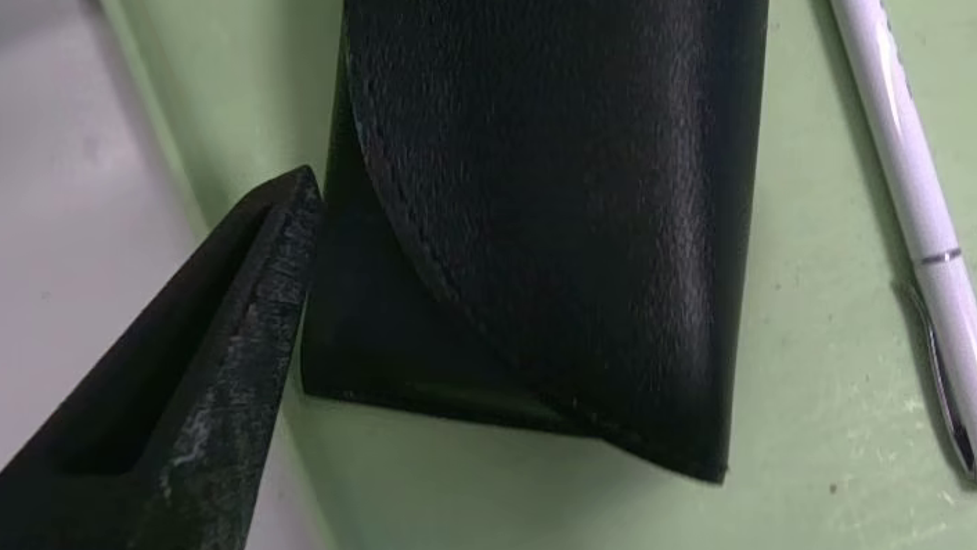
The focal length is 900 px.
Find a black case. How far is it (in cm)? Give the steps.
Location: (555, 85)
Endpoints: (341, 65), (760, 106)
Apparent span = sqrt((760 - 341)^2 + (106 - 65)^2) = 421 px
True span ≈ 6.6 cm
Depth = focal length * true span / apparent span = 900 * 6.6 / 421 = 14.1 cm
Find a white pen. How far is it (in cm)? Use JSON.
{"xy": [901, 140], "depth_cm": 17.5}
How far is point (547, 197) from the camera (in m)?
0.135
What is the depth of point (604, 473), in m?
0.168
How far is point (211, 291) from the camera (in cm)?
9.4
